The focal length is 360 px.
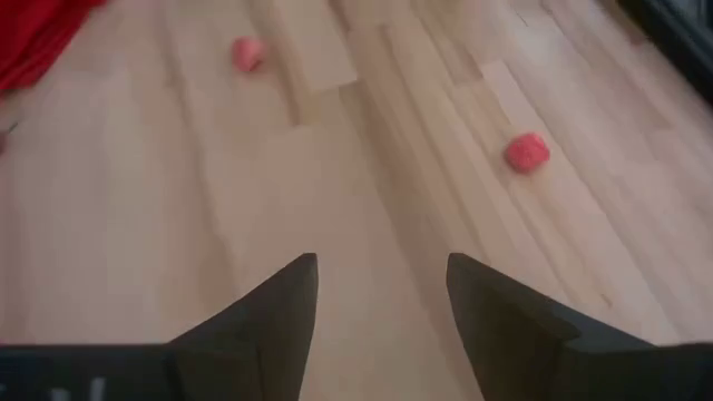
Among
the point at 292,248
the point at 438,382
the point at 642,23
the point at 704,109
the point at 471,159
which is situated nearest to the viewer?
the point at 438,382

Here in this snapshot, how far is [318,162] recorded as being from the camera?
10.42 inches

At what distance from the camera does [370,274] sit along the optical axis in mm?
235

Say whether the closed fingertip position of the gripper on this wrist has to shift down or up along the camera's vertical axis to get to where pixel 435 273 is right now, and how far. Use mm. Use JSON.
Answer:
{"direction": "down", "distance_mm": 28}

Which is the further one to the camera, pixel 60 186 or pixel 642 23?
pixel 642 23

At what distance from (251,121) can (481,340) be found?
0.24 metres

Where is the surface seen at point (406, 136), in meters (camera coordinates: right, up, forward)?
(0.040, 0.050, 0.274)

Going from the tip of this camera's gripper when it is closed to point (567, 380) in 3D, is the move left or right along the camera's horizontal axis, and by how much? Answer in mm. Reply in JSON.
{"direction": "right", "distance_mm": 24}

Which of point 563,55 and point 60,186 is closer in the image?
point 60,186

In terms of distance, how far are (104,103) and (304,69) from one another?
160 mm

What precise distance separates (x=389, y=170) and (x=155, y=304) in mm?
178

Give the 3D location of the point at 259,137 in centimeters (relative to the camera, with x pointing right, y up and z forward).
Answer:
(-7.1, 4.9, 27.1)

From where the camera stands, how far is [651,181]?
26.5 cm

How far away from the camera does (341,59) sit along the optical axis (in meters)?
0.30

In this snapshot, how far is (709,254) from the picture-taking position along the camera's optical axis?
245 mm

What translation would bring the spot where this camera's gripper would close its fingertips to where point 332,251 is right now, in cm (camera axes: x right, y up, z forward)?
(-2.4, -1.3, 13.1)

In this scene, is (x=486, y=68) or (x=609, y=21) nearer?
(x=486, y=68)

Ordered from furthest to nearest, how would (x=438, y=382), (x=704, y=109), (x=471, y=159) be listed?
(x=704, y=109) → (x=471, y=159) → (x=438, y=382)

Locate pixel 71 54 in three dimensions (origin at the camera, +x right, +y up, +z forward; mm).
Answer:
(-235, 125, 299)

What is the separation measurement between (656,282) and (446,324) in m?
0.15

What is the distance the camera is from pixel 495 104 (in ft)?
0.94

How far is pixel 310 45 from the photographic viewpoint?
0.31m

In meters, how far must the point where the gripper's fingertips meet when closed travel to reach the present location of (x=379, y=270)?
0.13

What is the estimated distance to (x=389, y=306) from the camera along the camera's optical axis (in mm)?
228

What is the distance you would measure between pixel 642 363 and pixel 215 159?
264 millimetres

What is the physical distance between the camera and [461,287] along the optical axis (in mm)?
95

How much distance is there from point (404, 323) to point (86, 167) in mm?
250
